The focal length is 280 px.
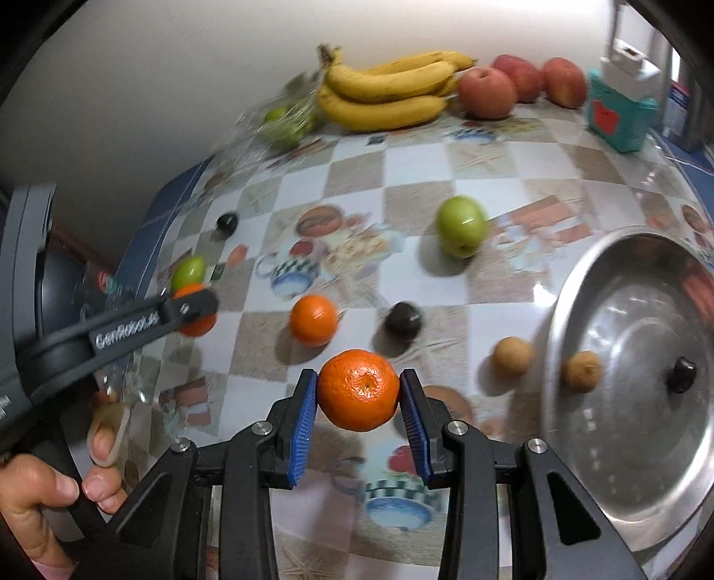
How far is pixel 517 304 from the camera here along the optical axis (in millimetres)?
166

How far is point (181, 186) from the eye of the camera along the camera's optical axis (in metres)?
0.491

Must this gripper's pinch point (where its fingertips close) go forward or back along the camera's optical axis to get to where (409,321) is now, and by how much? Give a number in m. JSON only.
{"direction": "forward", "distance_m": 0.042}

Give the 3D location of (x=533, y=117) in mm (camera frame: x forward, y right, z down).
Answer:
(225, 222, -237)

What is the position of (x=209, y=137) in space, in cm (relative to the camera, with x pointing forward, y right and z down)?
(45.1, -31.8, -37.1)

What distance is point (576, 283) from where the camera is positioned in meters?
0.125

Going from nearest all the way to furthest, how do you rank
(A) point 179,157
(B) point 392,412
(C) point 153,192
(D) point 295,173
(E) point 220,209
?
(B) point 392,412 < (D) point 295,173 < (E) point 220,209 < (A) point 179,157 < (C) point 153,192

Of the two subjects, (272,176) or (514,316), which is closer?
(514,316)

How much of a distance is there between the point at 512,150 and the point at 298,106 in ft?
1.001

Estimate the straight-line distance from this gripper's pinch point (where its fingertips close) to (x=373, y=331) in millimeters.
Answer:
71

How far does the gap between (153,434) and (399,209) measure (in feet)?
1.215

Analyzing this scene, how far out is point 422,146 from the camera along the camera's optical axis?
0.835 ft

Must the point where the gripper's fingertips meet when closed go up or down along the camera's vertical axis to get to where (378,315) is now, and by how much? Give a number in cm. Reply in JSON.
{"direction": "up", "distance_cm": 3.0}

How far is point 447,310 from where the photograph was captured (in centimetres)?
18.4

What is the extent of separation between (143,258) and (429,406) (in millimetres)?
568

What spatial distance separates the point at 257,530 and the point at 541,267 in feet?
0.711

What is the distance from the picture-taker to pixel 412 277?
203mm

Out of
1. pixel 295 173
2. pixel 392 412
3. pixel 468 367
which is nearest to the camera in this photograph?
pixel 392 412

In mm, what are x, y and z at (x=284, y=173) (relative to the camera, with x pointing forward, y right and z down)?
(320, -94, -175)

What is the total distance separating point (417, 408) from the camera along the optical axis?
0.087m

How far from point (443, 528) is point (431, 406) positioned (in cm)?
11.6

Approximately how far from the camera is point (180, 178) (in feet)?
1.714

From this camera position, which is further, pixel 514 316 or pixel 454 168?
pixel 454 168

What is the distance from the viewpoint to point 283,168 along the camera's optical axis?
0.326 m

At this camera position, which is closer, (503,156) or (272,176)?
(503,156)

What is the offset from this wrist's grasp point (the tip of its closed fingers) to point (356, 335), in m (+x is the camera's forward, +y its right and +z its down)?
(0.072, 0.000, -0.015)

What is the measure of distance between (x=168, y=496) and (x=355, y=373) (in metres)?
0.082
